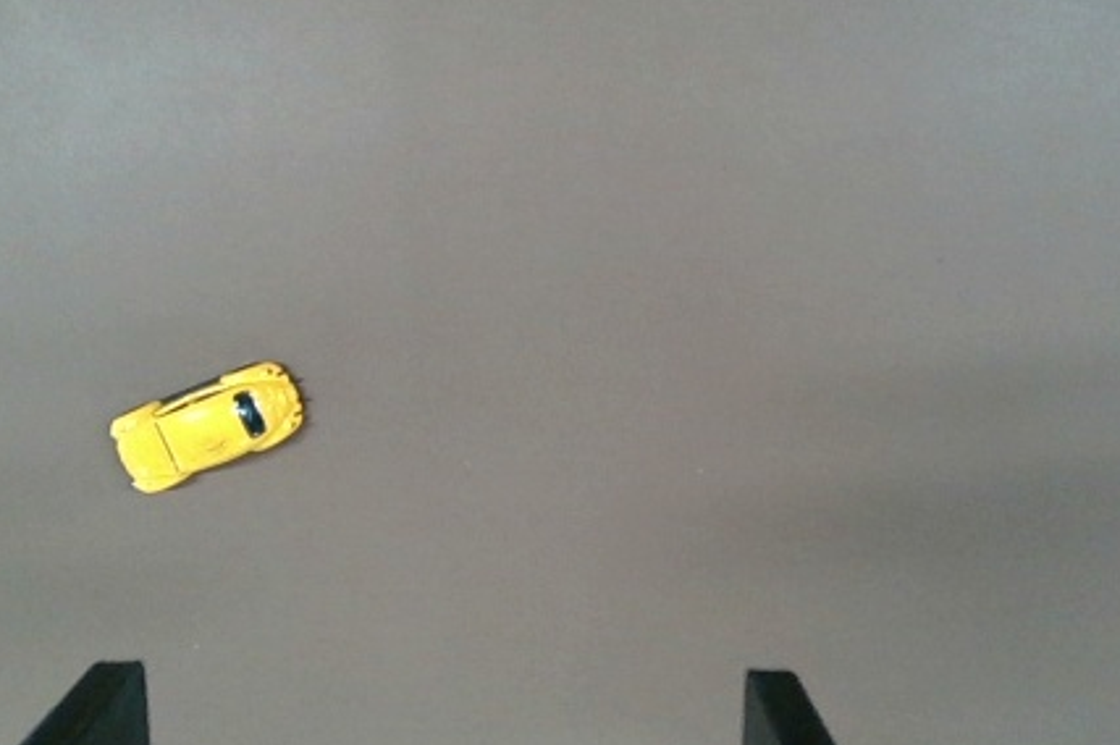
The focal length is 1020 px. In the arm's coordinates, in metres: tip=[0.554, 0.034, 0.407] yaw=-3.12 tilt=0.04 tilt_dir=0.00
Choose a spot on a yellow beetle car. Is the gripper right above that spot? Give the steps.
Yellow beetle car: at (237, 415)
Going straight down, the gripper lands at: (521, 345)
Error right in the picture ≈ -0.152 m
Error up in the picture ≈ -0.032 m
Picture right, in the arm's axes = (cos(yaw), sin(yaw)) = (cos(-3.12), sin(-3.12)) = (-1.000, -0.022)
Picture up, in the arm's axes = (-sin(yaw), cos(yaw)) = (0.022, -1.000)
Move = error right × picture right + error up × picture up = -0.152 × (-1.000, -0.022) + (-0.032) × (0.022, -1.000) = (0.151, 0.035) m
New position = tip + move = (0.554, 0.034) + (0.151, 0.035) = (0.705, 0.069) m
Distance to move = √(0.151² + 0.035²) = 0.155 m
Lined up (within 0.02 m)? 0.155 ≥ 0.02, so no
